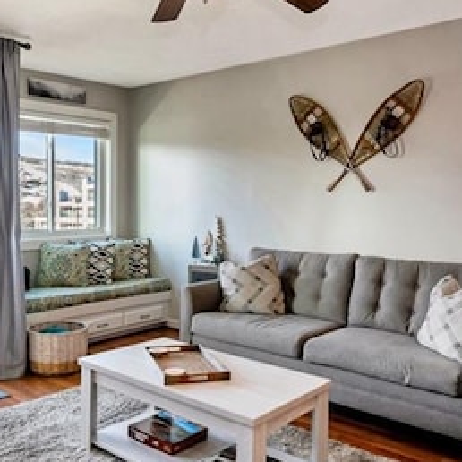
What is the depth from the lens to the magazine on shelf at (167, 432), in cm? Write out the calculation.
Opposite edges: (128, 427), (207, 436)
True span parallel to the image plane ~ 39.1 cm
Span in the image = sqrt((207 - 128)**2 + (436 - 427)**2) = 80 px
Focal length ~ 530 px
Depth = focal length * true span / span in the image = 530 * 39.1 / 80 = 259.0 cm
